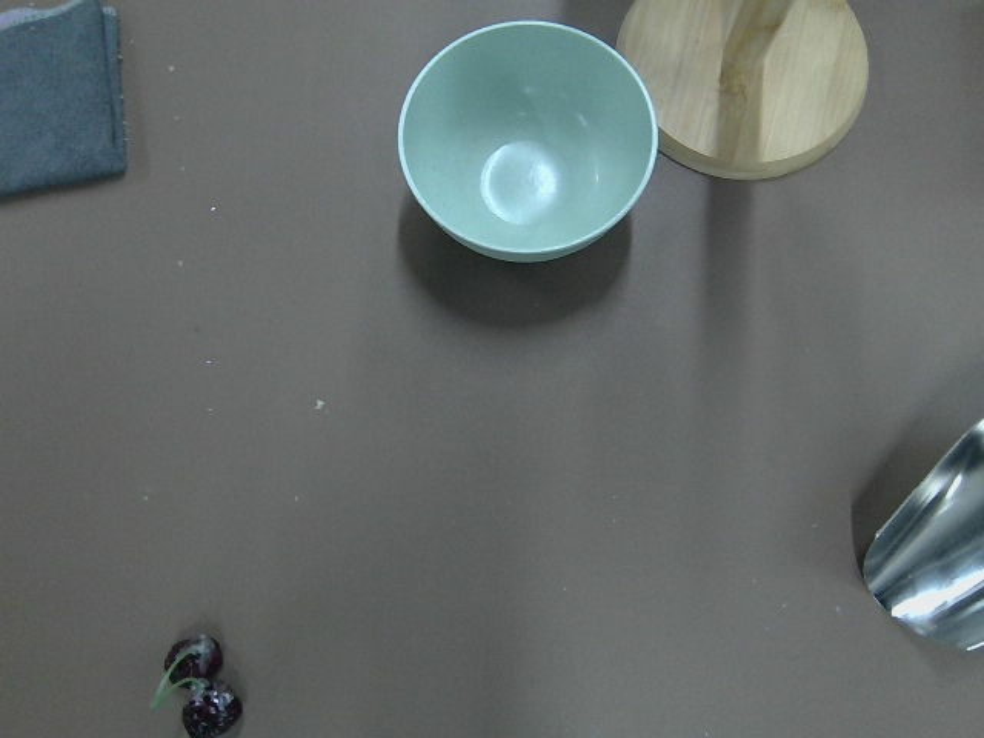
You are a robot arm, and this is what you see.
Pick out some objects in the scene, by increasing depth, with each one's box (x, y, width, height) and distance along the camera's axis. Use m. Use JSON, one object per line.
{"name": "dark cherry", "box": [181, 681, 62, 57], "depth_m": 0.346}
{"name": "shiny metal scoop", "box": [863, 420, 121, 230], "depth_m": 0.349}
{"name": "dark cherry", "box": [165, 633, 58, 51], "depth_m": 0.355}
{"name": "light green bowl", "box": [398, 22, 260, 239], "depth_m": 0.418}
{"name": "wooden paper towel holder", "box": [617, 0, 252, 180], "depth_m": 0.419}
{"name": "blue-gray cloth", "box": [0, 0, 126, 197], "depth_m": 0.430}

